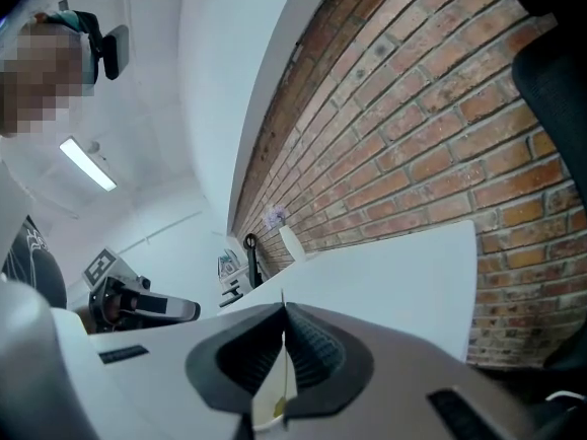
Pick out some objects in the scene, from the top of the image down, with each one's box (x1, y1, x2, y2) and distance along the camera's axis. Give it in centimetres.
1. purple flower: [263, 205, 288, 230], 74.4 cm
2. white vase: [279, 226, 306, 262], 77.9 cm

